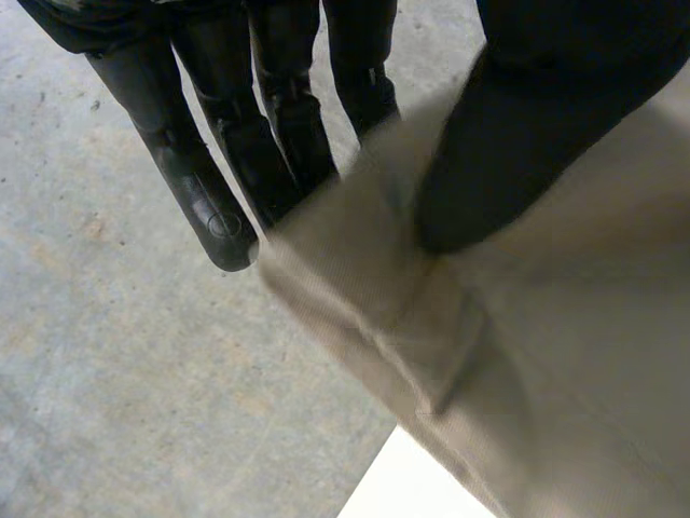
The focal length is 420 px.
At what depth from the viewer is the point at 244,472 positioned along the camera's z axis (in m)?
0.47

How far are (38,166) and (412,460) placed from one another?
1.663ft

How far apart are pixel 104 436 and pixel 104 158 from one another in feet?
1.01

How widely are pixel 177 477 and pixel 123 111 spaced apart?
0.41m

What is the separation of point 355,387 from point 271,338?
111 millimetres

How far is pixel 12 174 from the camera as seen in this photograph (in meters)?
0.46

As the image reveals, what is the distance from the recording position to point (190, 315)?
0.47 meters

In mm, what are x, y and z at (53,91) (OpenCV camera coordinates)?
(-328, -192, 470)

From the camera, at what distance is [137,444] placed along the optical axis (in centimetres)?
46.4

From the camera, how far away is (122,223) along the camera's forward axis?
470 mm

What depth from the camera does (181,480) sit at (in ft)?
1.53

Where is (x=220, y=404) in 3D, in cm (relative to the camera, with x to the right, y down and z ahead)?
(-14.0, 15.8, 47.1)

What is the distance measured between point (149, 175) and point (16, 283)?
186 mm

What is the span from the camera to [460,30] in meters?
0.51

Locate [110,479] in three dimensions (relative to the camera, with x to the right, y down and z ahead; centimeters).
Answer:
(-25.9, 23.9, 46.2)

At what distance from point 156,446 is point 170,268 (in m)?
0.20

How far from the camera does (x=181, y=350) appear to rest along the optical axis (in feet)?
1.54

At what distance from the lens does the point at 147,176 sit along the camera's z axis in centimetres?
47.4
